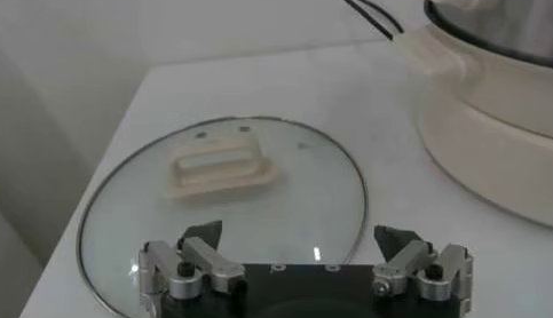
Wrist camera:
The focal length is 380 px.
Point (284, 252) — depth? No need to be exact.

approximately 33 cm

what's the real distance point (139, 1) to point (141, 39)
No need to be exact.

approximately 6 cm

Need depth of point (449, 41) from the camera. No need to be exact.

approximately 31 cm

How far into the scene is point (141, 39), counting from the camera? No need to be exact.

approximately 62 cm

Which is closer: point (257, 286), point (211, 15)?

point (257, 286)

